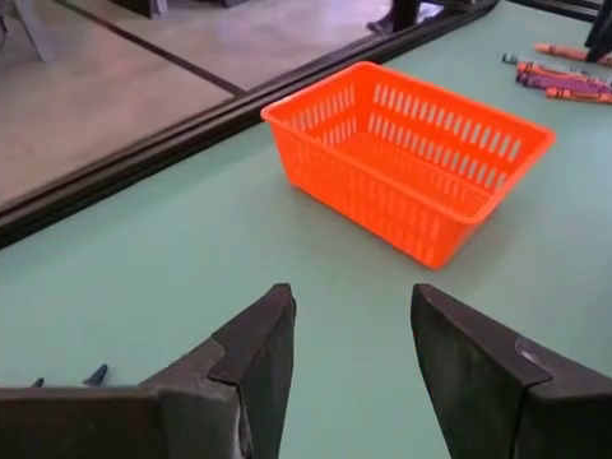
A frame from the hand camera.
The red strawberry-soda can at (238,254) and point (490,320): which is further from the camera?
I don't see any red strawberry-soda can in this image.
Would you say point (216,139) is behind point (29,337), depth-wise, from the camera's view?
yes
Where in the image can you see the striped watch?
I can't find the striped watch in this picture.
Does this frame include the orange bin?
yes
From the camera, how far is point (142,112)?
169.0 cm
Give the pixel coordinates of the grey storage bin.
I can't spot any grey storage bin.
